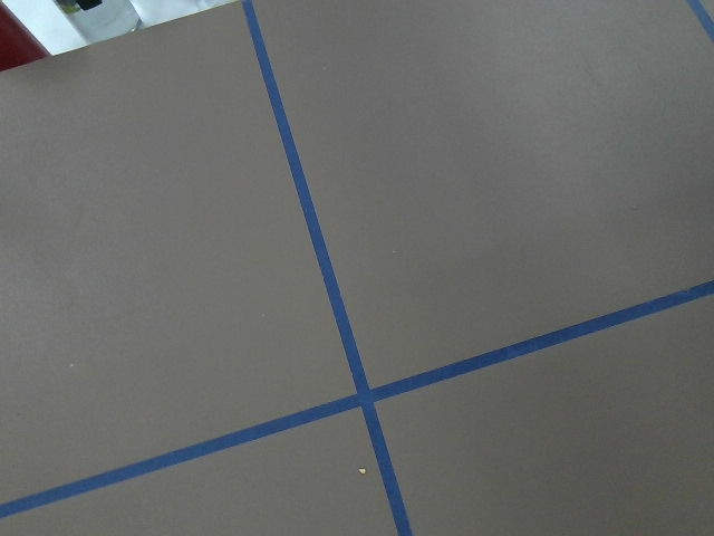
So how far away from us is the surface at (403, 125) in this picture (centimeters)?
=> In this image, the depth of the surface at (403, 125) is roughly 46.4 centimeters.
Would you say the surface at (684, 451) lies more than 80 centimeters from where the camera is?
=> no
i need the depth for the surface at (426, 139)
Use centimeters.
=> The range from the camera to the surface at (426, 139) is 46.0 centimeters.
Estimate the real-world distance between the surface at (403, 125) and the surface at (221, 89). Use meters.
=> Between the surface at (403, 125) and the surface at (221, 89), the distance is 0.174 meters.
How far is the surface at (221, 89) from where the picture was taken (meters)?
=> The surface at (221, 89) is at a depth of 0.485 meters.
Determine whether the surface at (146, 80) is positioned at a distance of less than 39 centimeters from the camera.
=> no
